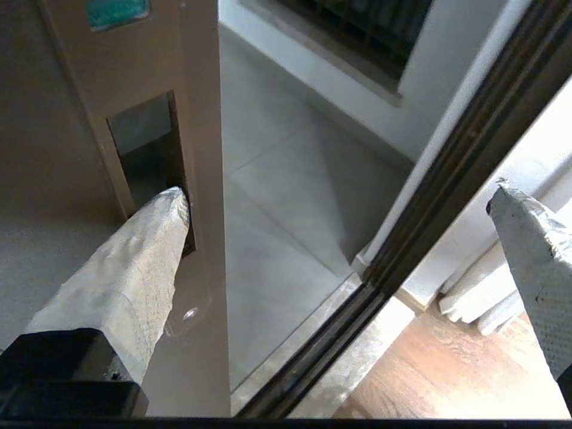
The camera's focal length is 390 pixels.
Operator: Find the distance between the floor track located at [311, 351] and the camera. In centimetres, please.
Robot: It's roughly 111.5 centimetres from the lens.
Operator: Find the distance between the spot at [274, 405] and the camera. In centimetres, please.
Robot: It's roughly 103.5 centimetres from the lens.
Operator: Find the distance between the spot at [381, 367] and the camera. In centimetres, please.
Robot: It's roughly 109.2 centimetres from the lens.
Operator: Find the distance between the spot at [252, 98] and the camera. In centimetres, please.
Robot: It's roughly 163.4 centimetres from the lens.
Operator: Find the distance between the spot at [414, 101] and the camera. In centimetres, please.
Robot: It's roughly 136.6 centimetres from the lens.
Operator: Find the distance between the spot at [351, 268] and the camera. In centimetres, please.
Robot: It's roughly 129.7 centimetres from the lens.
